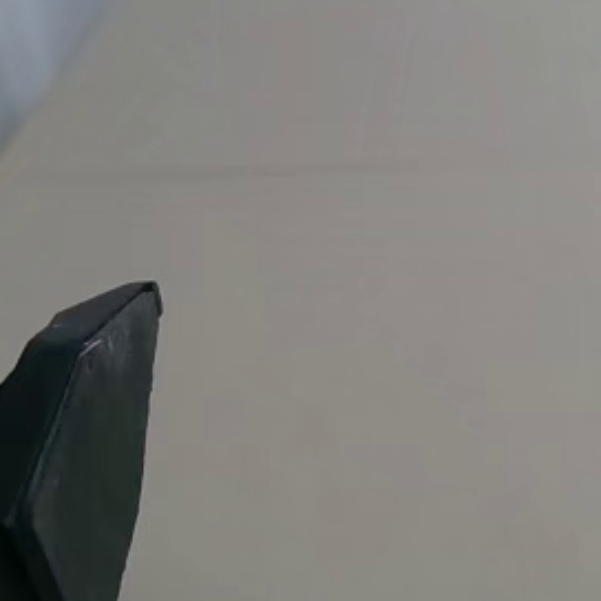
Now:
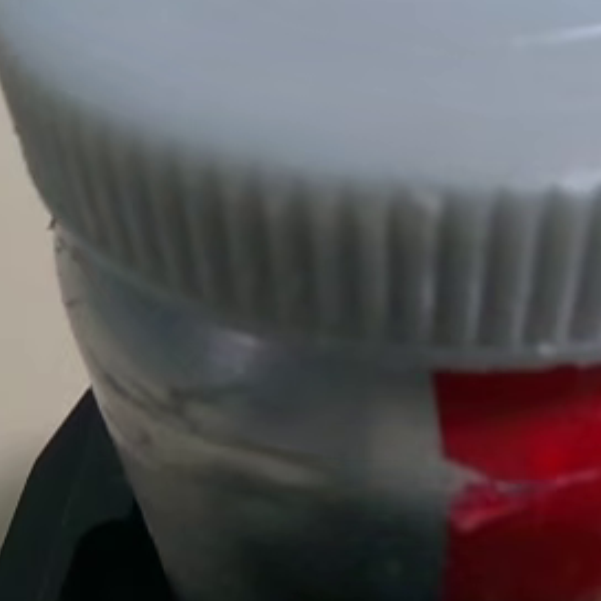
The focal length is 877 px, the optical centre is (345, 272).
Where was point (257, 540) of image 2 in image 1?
out of view
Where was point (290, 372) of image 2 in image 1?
out of view
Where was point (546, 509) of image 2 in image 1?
out of view
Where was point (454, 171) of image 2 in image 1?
out of view
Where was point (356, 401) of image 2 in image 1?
out of view
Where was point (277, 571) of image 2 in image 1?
out of view
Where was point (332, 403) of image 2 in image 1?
out of view
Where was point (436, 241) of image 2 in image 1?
out of view
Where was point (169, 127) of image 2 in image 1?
out of view
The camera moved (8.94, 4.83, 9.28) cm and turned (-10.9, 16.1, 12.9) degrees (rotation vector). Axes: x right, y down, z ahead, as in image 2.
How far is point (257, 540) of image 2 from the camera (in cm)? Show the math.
In image 1: out of view, so can't triangulate
Depth ≈ 6.9 cm
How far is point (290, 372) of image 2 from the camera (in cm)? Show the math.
In image 1: out of view, so can't triangulate
Depth ≈ 6.0 cm
